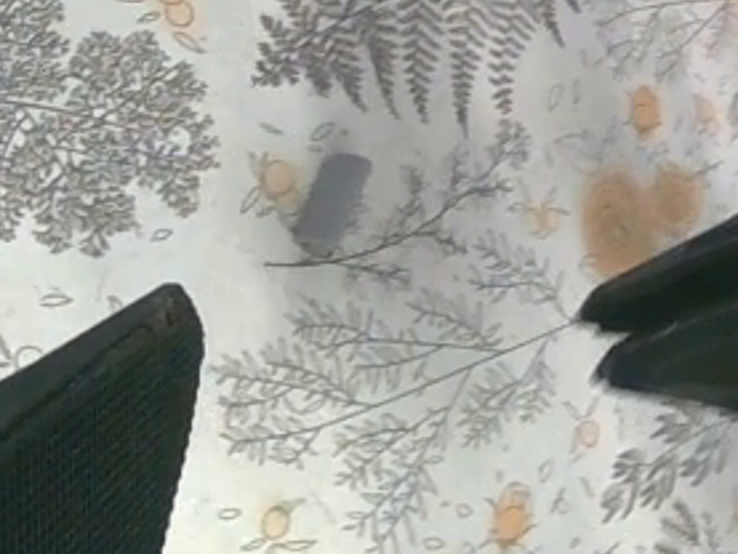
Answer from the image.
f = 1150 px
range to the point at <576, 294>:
40.6 centimeters.
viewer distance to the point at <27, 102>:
28.5 centimeters.
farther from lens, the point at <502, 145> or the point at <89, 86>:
The point at <502, 145>.
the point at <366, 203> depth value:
34.9 centimeters.
